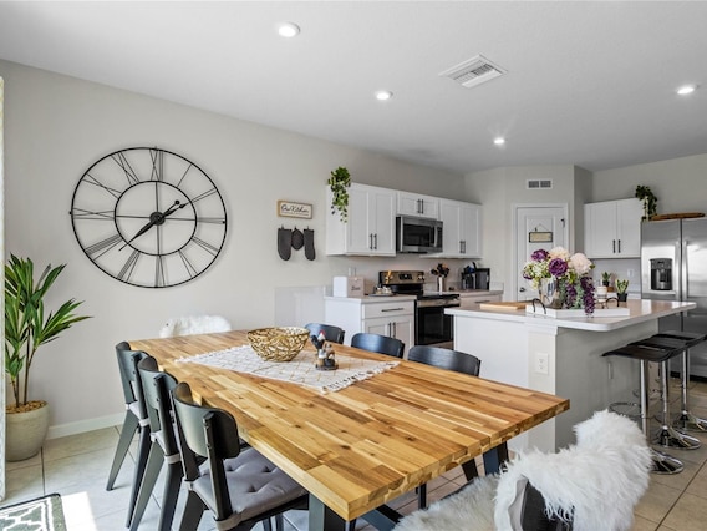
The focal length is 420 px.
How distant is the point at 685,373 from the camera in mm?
3223

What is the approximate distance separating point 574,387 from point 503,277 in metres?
3.33

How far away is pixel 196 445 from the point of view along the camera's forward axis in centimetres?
126

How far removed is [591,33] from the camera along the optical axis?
2473 mm

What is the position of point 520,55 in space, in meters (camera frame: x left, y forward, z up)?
(-1.11, 2.74, 1.39)

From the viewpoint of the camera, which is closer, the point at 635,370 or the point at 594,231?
the point at 635,370

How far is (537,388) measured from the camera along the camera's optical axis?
2542 millimetres

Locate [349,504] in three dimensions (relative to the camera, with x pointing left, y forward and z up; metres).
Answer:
(0.01, 0.80, -0.45)

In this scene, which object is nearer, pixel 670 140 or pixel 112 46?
pixel 112 46

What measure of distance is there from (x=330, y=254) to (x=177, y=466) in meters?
3.09

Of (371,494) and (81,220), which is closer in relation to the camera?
(371,494)

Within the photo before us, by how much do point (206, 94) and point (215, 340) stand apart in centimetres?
205

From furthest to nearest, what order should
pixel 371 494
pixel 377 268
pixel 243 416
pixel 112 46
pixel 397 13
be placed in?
pixel 377 268 → pixel 112 46 → pixel 397 13 → pixel 243 416 → pixel 371 494

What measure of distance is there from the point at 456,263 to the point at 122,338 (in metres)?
4.31

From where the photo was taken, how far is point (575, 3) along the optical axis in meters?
2.19

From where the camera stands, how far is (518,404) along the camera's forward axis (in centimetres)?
138

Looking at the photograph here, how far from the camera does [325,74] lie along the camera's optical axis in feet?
10.0

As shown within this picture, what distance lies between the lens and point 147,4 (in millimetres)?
2290

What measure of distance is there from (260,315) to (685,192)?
5358mm

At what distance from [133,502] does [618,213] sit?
6.02m

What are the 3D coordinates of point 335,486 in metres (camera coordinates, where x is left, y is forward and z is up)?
(0.04, 0.86, -0.45)

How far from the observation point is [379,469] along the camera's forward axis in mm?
937

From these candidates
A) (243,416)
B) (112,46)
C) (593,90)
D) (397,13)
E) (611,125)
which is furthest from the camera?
(611,125)
